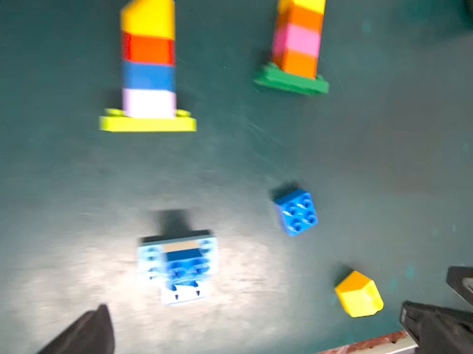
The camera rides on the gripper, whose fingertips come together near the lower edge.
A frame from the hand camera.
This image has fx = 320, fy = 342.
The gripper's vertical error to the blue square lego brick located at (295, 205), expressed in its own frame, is 9.9 cm down.
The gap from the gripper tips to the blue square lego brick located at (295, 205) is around 22.2 cm.
